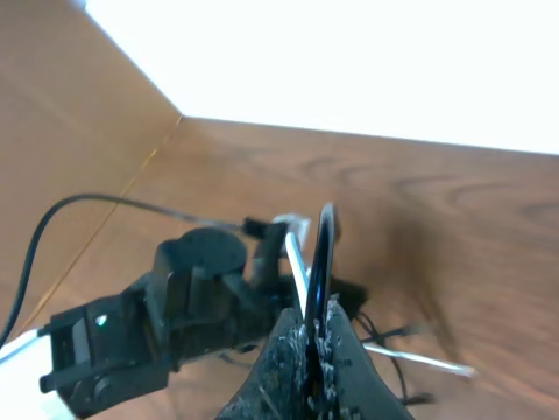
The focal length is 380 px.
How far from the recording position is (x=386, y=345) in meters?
0.517

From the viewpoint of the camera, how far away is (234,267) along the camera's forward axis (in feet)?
0.989

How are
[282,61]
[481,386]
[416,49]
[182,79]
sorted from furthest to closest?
[182,79]
[282,61]
[416,49]
[481,386]

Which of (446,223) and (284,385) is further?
(446,223)

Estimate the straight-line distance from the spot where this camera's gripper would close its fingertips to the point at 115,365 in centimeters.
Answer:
24.0

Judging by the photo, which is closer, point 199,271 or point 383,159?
point 199,271

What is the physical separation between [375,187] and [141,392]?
0.494 meters

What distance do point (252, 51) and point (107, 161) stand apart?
0.537 meters

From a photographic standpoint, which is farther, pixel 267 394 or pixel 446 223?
pixel 446 223

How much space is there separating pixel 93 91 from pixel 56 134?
140mm

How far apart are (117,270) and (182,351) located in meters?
0.653

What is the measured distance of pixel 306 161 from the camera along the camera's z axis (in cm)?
78.1

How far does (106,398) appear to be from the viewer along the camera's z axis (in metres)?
0.284

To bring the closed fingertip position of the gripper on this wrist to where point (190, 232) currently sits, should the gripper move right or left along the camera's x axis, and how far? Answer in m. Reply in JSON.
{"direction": "left", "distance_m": 0.080}

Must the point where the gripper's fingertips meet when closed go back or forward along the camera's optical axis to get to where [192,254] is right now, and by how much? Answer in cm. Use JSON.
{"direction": "forward", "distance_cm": 20.8}

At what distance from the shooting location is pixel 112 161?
1031 millimetres

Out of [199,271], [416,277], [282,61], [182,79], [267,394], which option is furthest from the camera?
[182,79]

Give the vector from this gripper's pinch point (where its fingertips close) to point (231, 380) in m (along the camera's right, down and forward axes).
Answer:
(-0.082, 0.237, 0.511)

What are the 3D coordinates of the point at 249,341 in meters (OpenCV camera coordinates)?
(-0.027, 0.122, 0.355)

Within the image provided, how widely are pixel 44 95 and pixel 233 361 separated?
0.740m

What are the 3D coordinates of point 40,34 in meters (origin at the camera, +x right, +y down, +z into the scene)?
(-0.529, -0.389, 0.862)

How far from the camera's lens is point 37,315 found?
3.132 ft

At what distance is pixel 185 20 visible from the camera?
28.81 inches

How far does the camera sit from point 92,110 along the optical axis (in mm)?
972

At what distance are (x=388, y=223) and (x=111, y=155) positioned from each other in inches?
30.14

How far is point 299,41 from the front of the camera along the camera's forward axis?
2.029 ft

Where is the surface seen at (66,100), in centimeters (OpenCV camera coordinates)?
(-50.6, -26.1, 92.9)
